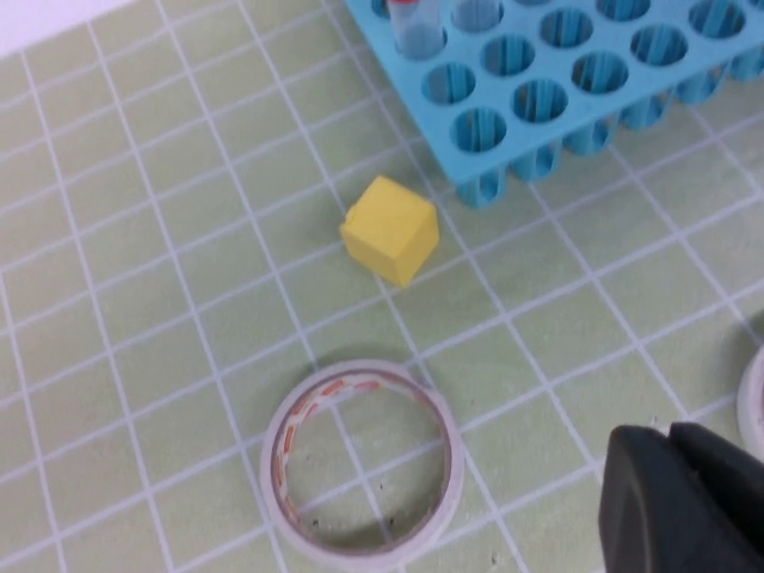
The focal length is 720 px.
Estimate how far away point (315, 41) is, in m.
0.472
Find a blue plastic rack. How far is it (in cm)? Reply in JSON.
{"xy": [521, 90], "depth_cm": 37.0}
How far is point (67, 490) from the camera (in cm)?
36.1
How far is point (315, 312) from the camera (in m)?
0.385
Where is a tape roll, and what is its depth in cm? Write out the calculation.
Position in the image: (359, 375)
Edges: (260, 466), (463, 466)
Size in pixels = 463 − 260 = 203 px
Actual size ≈ 9.2 cm
Distance = focal length × actual size / size in pixels = 720 × 9.2 / 203 = 32.6 cm
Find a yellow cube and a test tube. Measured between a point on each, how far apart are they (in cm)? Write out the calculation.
Yellow cube: at (388, 232), depth ≈ 35.7 cm
Test tube: at (414, 18), depth ≈ 36.7 cm
Offset in the image plane ≈ 10.9 cm
Depth offset = 36.7 − 35.7 = 1.0 cm
Distance = √(offset in the image plane² + depth offset²) = √(10.9² + 1.0²) = 10.9 cm
